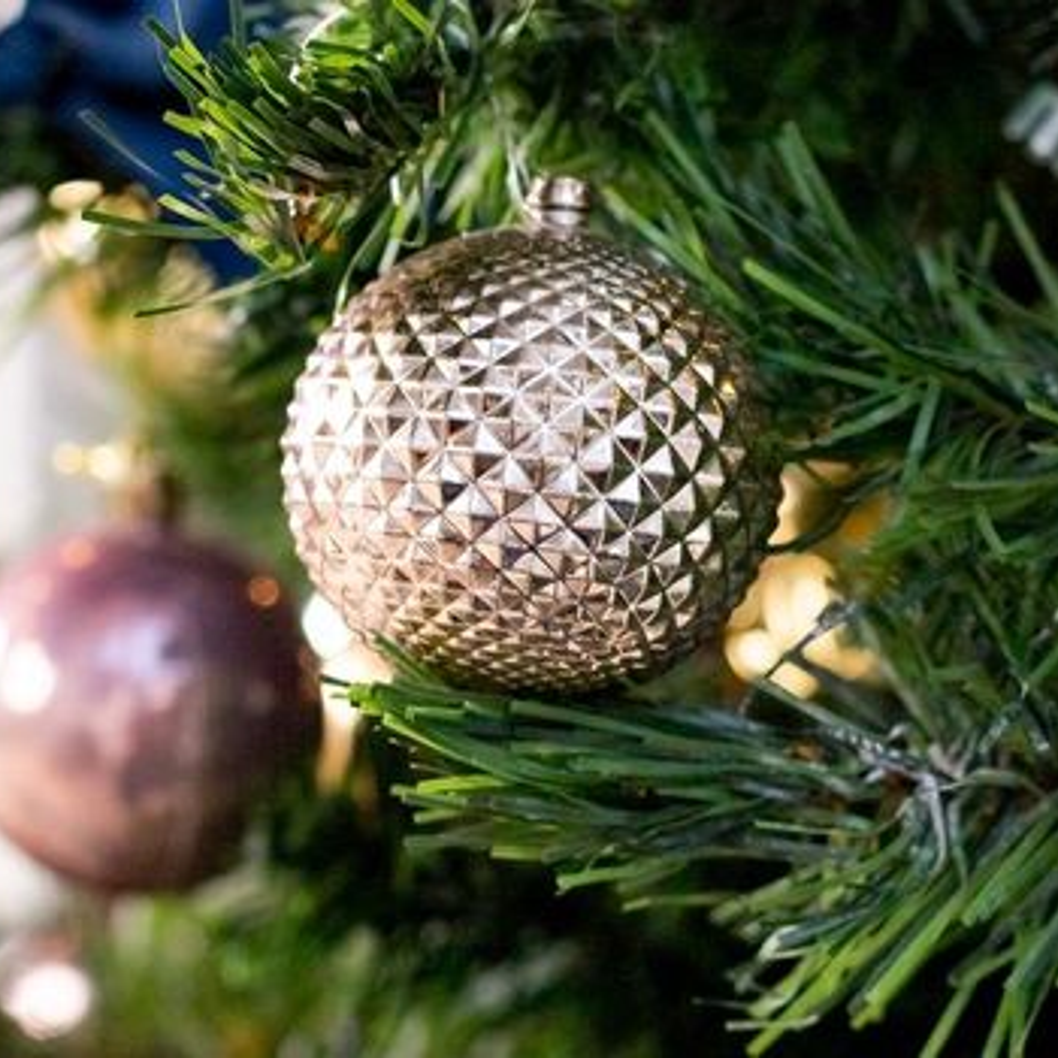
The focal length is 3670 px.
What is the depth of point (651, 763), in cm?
53.9
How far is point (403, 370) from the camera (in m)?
0.526
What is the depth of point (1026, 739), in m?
0.551
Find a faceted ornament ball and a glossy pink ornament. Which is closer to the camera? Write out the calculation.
Faceted ornament ball: pixel (530, 460), depth: about 52.2 cm
Glossy pink ornament: pixel (128, 705), depth: about 67.9 cm
Depths: 52.2 < 67.9
Answer: faceted ornament ball
